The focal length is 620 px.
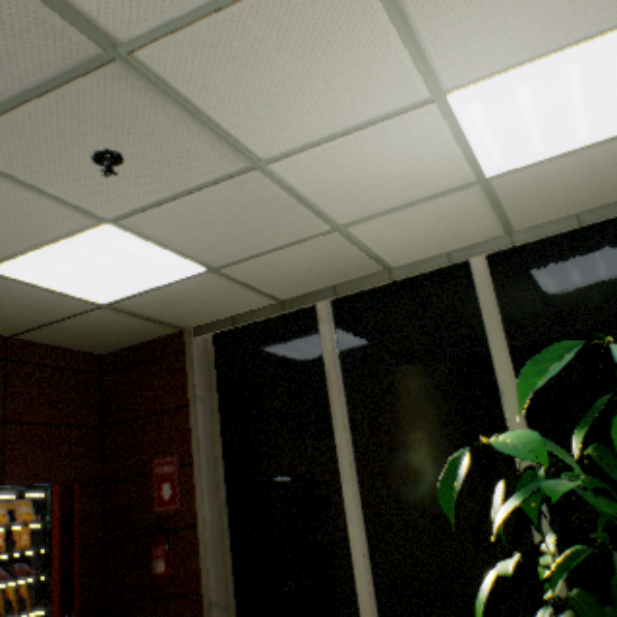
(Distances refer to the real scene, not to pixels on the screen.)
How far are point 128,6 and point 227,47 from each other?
0.38 metres

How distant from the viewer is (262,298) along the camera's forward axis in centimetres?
525

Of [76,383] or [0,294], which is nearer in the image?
[0,294]

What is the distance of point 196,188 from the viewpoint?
3.45 metres

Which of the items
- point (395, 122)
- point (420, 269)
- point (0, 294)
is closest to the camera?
point (395, 122)

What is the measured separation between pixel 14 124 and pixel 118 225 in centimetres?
105

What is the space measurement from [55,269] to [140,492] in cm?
235

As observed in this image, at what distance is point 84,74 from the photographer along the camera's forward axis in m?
2.51

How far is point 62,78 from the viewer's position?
253 centimetres

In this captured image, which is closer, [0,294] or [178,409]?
[0,294]

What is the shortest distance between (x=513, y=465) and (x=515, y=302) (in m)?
1.21

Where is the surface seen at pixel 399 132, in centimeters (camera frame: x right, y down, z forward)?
(48, -91, 311)

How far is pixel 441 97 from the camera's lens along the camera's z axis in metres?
2.89

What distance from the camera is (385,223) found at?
4.13m

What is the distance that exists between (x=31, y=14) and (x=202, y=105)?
740mm

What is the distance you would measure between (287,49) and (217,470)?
13.0ft

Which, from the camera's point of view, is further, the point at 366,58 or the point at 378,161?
the point at 378,161

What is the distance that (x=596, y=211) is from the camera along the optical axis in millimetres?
4303

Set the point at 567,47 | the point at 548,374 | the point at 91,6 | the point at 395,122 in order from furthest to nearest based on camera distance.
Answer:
the point at 548,374 → the point at 395,122 → the point at 567,47 → the point at 91,6

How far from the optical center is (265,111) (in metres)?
2.83

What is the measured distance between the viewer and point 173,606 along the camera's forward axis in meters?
5.24

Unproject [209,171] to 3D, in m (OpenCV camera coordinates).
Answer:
(-0.49, -0.72, 3.27)

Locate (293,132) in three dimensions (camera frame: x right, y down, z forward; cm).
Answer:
(-6, -86, 301)
